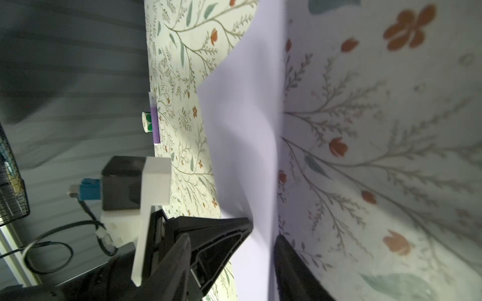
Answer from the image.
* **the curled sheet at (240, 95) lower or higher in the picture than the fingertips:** higher
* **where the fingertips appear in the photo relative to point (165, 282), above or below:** above
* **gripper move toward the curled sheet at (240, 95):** 0.5 centimetres to the right, 5.4 centimetres up, 11.9 centimetres forward
